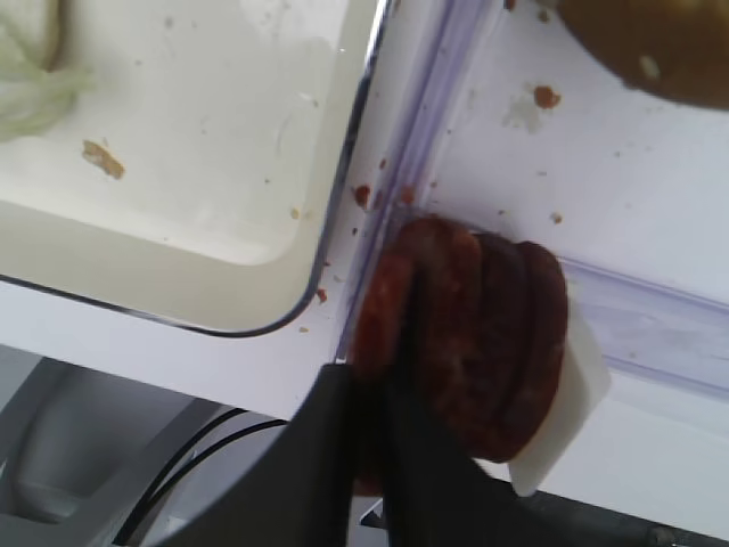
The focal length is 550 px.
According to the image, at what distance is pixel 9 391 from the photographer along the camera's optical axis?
38.2 centimetres

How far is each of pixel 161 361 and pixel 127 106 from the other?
101mm

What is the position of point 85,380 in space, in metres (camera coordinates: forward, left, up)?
(0.429, 0.215, -0.095)

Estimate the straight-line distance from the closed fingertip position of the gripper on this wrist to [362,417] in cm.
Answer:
1.0

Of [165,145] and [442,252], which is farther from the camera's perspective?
[165,145]

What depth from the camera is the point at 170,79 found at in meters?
0.151

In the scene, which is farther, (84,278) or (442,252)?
(84,278)

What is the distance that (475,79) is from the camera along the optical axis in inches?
5.70

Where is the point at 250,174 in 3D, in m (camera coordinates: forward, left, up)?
(0.165, 0.035, 0.024)

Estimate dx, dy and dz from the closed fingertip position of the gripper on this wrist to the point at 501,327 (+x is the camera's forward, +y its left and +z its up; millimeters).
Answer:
(9, -31, 17)

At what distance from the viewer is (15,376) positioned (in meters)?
0.404

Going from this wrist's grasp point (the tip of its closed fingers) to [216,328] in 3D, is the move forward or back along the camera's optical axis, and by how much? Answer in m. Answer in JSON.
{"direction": "forward", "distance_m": 0.047}

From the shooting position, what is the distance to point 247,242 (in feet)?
0.583

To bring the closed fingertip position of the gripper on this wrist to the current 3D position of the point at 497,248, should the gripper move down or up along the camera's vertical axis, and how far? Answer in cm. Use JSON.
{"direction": "up", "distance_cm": 3.5}

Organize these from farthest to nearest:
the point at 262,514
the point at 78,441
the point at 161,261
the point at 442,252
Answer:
the point at 78,441 > the point at 161,261 > the point at 442,252 > the point at 262,514

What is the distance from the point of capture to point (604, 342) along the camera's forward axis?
0.185 metres

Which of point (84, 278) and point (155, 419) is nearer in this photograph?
point (84, 278)

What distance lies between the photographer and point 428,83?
0.481 feet

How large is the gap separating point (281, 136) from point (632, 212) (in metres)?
0.102

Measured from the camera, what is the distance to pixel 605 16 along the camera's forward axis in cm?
7.6

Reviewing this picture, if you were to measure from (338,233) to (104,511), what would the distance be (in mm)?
234

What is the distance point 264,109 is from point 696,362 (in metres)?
0.160

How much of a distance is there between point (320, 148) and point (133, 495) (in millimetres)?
261

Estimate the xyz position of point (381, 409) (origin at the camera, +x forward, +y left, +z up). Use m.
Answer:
(0.106, -0.003, -0.029)

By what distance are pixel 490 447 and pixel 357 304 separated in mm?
71

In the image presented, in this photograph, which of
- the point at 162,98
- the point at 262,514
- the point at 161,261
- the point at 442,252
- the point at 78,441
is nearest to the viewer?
the point at 262,514

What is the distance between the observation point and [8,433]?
0.339m
